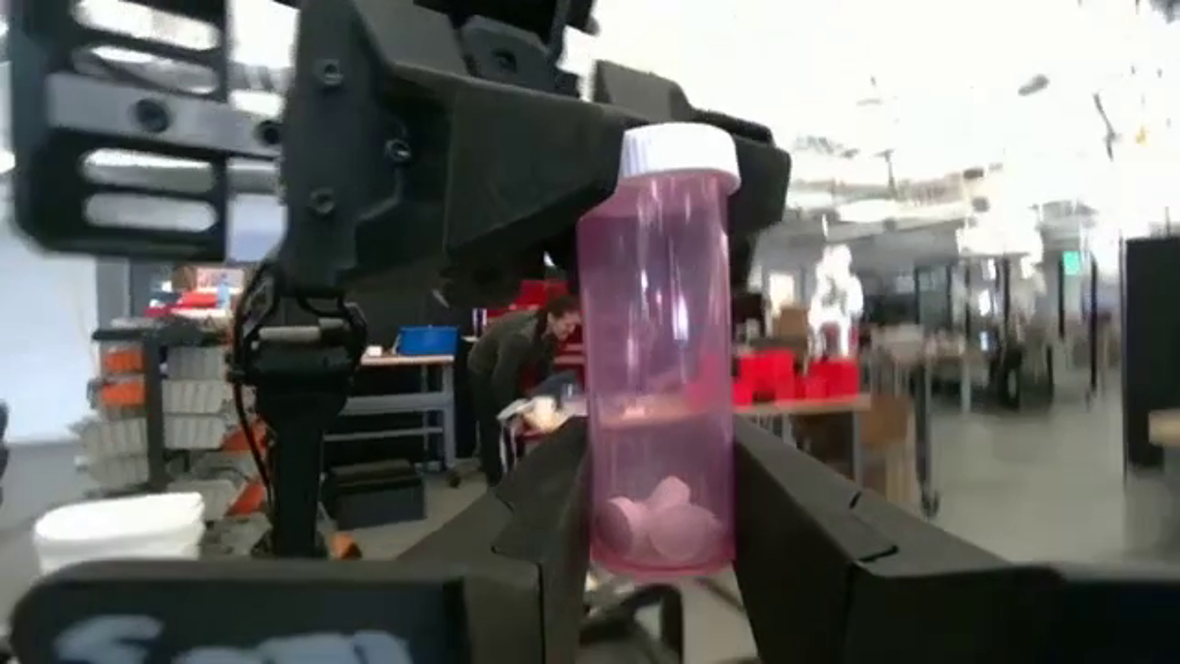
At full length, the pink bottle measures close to 65 mm.
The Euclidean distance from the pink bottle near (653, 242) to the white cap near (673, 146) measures 14 mm.
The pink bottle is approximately 22 mm in width.
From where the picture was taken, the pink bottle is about 89 mm away.
